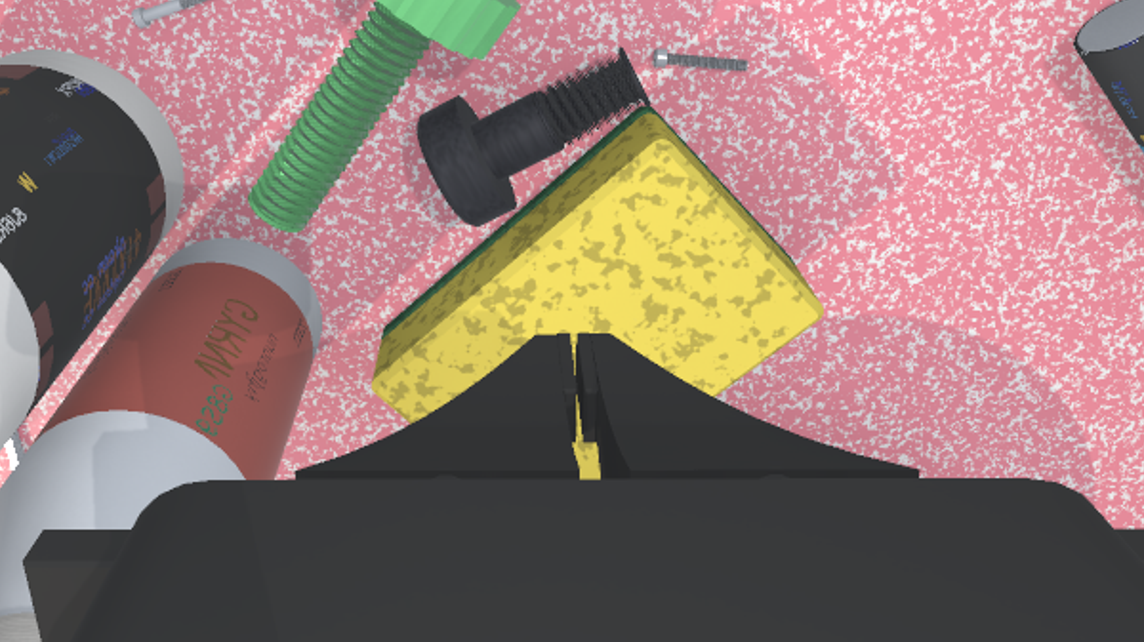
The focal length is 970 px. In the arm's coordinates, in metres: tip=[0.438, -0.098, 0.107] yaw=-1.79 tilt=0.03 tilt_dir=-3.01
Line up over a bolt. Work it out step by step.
Bolt: at (517, 136)
Where the gripper would land: (545, 161)
Offset right in the picture ≈ -0.007 m
Offset up in the picture ≈ 0.015 m
Picture right, in the arm's axes = (cos(yaw), sin(yaw)) = (cos(-1.79), sin(-1.79)) = (-0.217, -0.976)
Picture up, in the arm's axes = (-sin(yaw), cos(yaw)) = (0.976, -0.217)
Move = offset right × picture right + offset up × picture up = -0.007 × (-0.217, -0.976) + 0.015 × (0.976, -0.217) = (0.016, 0.004) m
Target = tip + move = (0.438, -0.098) + (0.016, 0.004) = (0.454, -0.094) m
Length of the move = √(0.016² + 0.004²) = 0.016 m
Lined up before moving (within 0.02 m)? 0.016 < 0.02, so yes
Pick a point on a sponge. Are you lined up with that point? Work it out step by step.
Sponge: at (607, 271)
Where the gripper would land: (545, 161)
Offset right in the picture ≈ 0.014 m
Offset up in the picture ≈ -0.016 m
Picture right, in the arm's axes = (cos(yaw), sin(yaw)) = (cos(-1.79), sin(-1.79)) = (-0.217, -0.976)
Picture up, in the arm's axes = (-sin(yaw), cos(yaw)) = (0.976, -0.217)
Move = offset right × picture right + offset up × picture up = 0.014 × (-0.217, -0.976) + (-0.016) × (0.976, -0.217) = (-0.019, -0.010) m
Target = tip + move = (0.438, -0.098) + (-0.019, -0.010) = (0.419, -0.108) m
Length of the move = √((-0.019)² + (-0.010)²) = 0.021 m
Lined up (within 0.02 m)? 0.021 ≥ 0.02, so no
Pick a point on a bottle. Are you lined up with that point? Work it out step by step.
Bottle: at (136, 441)
Where the gripper would land: (545, 161)
Offset right in the picture ≈ -0.078 m
Offset up in the picture ≈ -0.022 m
Picture right, in the arm's axes = (cos(yaw), sin(yaw)) = (cos(-1.79), sin(-1.79)) = (-0.217, -0.976)
Picture up, in the arm's axes = (-sin(yaw), cos(yaw)) = (0.976, -0.217)
Move = offset right × picture right + offset up × picture up = -0.078 × (-0.217, -0.976) + (-0.022) × (0.976, -0.217) = (-0.005, 0.081) m
Target = tip + move = (0.438, -0.098) + (-0.005, 0.081) = (0.433, -0.017) m
Length of the move = √((-0.005)² + 0.081²) = 0.081 m
Lined up (within 0.02 m)? 0.081 ≥ 0.02, so no
